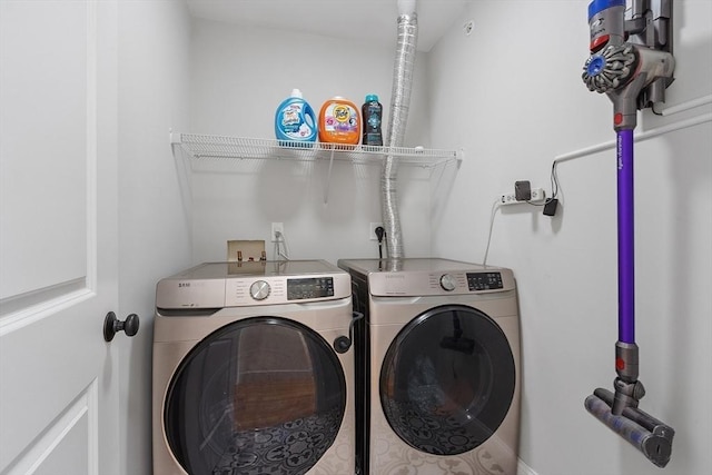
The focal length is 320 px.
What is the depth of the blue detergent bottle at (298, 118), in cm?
164.6
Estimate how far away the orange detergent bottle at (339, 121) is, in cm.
169.3
